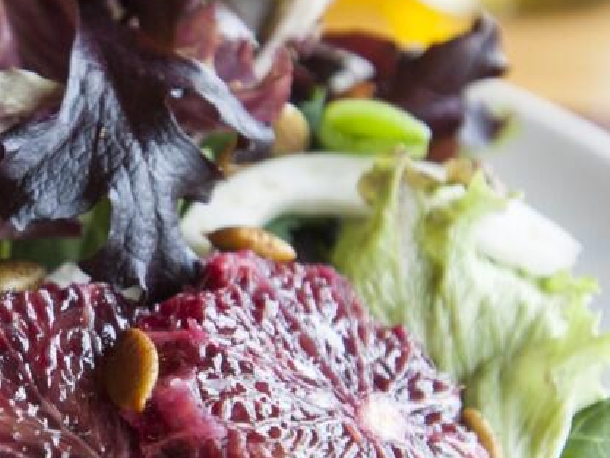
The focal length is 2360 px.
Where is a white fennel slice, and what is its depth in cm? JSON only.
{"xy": [344, 201], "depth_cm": 33.5}
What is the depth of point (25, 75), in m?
0.315
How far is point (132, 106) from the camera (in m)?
0.313
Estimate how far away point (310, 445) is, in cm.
28.6
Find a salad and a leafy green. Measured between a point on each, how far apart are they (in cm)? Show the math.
Salad: pixel (25, 296), depth ≈ 29.3 cm
Leafy green: pixel (480, 310), depth ≈ 32.0 cm
Difference across the image ≈ 6.2 cm
Depth difference = 32.0 - 29.3 = 2.7 cm
Total distance = √(difference across the image² + depth difference²) = √(6.2² + 2.7²) = 6.8 cm
